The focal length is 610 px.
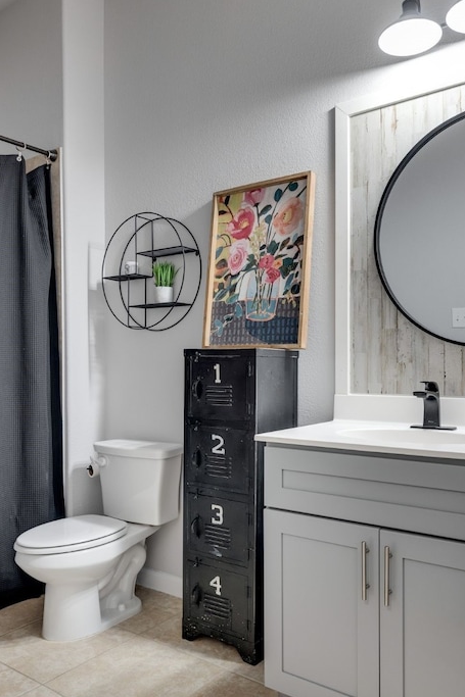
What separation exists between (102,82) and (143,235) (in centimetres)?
85

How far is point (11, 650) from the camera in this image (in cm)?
223

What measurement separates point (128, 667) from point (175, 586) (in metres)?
0.65

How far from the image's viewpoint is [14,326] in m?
2.74

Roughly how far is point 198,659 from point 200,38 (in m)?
2.54

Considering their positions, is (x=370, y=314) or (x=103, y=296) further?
(x=103, y=296)

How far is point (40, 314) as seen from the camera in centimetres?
279

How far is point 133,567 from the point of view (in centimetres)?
259

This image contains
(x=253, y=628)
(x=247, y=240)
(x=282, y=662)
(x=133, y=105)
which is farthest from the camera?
(x=133, y=105)

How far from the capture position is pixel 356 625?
162 centimetres

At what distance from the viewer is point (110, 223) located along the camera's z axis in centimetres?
305

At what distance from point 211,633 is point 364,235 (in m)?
1.57

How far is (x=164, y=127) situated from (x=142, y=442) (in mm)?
1457

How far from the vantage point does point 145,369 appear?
2.87m

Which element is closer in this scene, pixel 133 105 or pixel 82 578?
pixel 82 578

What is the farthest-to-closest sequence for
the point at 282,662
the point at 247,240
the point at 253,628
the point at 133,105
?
1. the point at 133,105
2. the point at 247,240
3. the point at 253,628
4. the point at 282,662

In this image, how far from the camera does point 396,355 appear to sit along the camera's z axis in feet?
6.82

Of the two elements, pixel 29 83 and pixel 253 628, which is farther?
pixel 29 83

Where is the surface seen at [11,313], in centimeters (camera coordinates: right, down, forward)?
(-99, -15, 273)

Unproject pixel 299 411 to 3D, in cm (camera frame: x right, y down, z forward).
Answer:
(26, 25, 233)

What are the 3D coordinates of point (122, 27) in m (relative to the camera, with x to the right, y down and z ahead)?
(-0.54, -1.57, 3.03)

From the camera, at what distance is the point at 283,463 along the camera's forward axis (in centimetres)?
180

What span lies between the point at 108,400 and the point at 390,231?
1.62m
